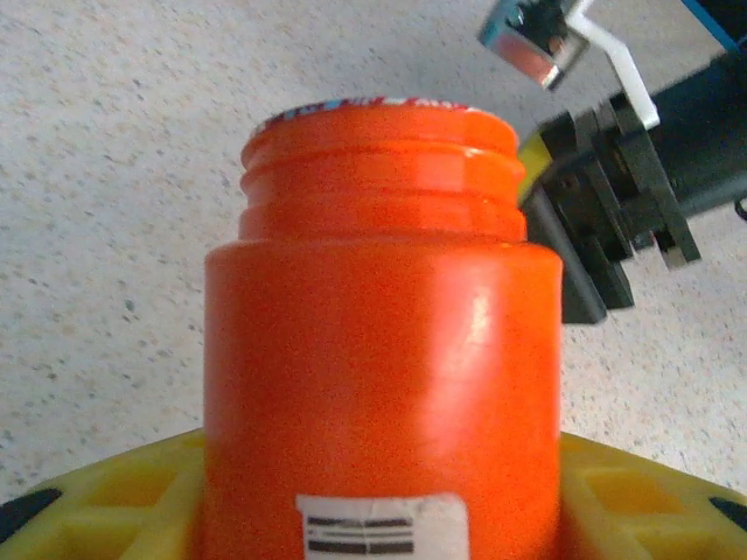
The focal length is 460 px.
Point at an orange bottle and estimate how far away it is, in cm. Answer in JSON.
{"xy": [382, 308], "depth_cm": 5.0}
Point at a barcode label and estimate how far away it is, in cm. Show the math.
Location: (426, 527)
Opposite edges: (304, 526), (467, 526)
Size in pixels = 467 - 304 = 163 px
Real size: about 1.8 cm
Depth = focal length * real size / size in pixels = 460 * 1.8 / 163 = 5.1 cm
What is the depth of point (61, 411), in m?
0.183
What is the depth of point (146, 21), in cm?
28.9
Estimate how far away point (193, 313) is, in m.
0.217
